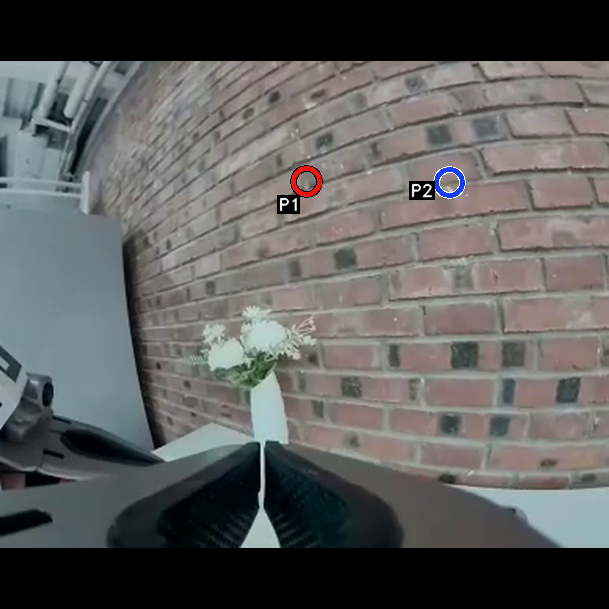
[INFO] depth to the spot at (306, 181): 44.1 cm
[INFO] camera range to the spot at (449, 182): 33.1 cm
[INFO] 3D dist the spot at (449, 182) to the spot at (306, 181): 25.0 cm
